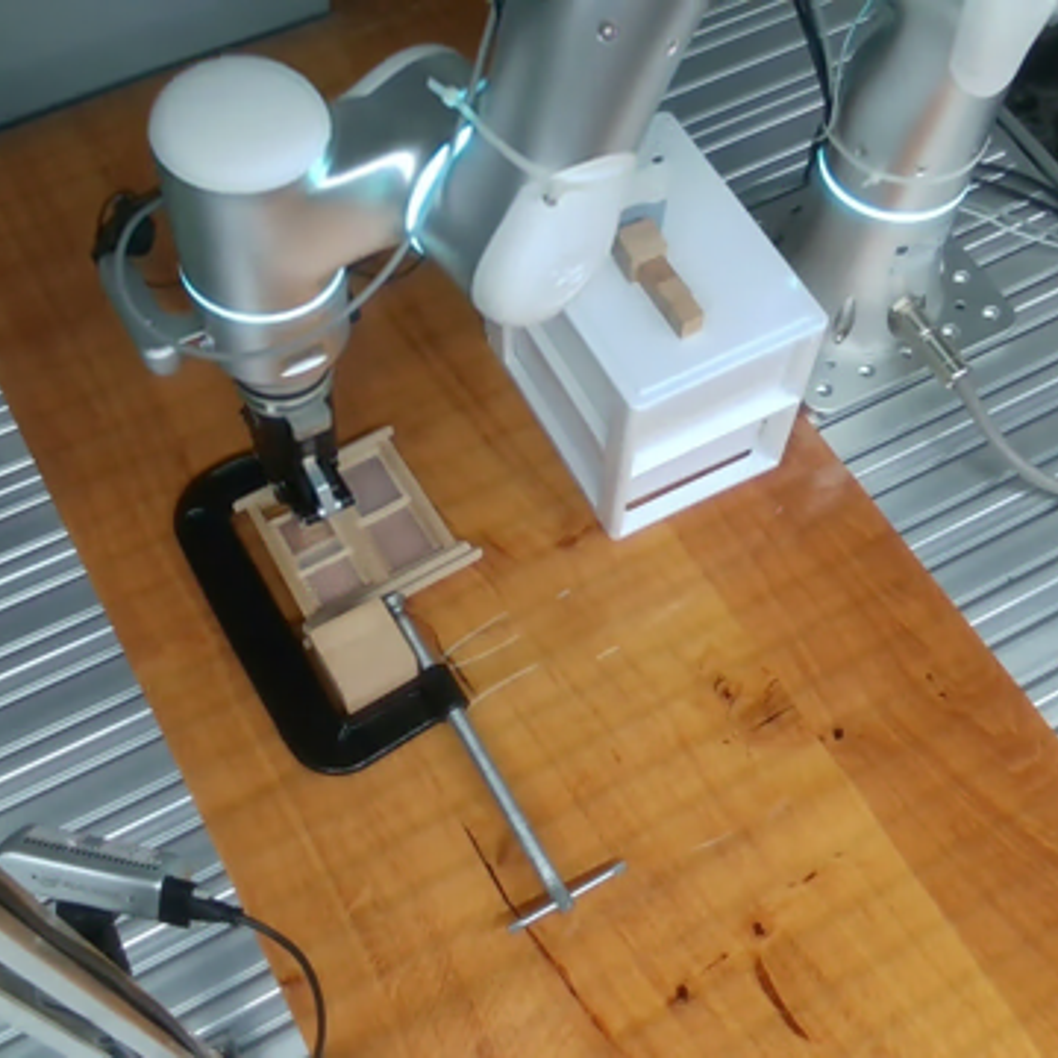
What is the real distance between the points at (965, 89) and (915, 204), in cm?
12.0
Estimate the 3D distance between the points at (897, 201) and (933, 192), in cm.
2.7
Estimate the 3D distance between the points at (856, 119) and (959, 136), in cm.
7.7
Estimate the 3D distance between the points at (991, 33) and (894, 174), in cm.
15.6
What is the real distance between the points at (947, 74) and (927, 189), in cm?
11.7
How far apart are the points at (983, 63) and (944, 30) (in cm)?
4.0
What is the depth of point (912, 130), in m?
1.003
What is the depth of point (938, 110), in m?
0.982
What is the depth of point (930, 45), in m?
0.938
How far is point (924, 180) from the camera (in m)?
1.045
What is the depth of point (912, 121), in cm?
99.7
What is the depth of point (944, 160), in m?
1.028
